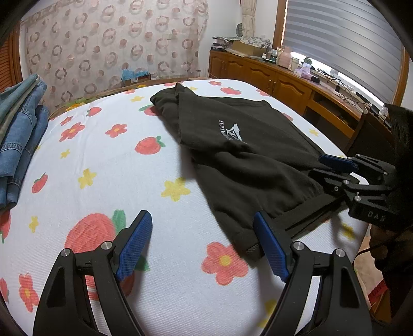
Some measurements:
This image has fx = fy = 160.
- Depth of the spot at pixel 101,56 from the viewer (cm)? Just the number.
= 108.7
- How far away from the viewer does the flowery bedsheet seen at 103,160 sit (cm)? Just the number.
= 15.5
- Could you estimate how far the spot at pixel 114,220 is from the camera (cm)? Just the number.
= 11.3
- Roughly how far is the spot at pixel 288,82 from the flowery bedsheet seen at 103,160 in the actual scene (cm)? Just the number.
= 136.5
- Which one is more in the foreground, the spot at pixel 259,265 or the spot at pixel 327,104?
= spot at pixel 259,265
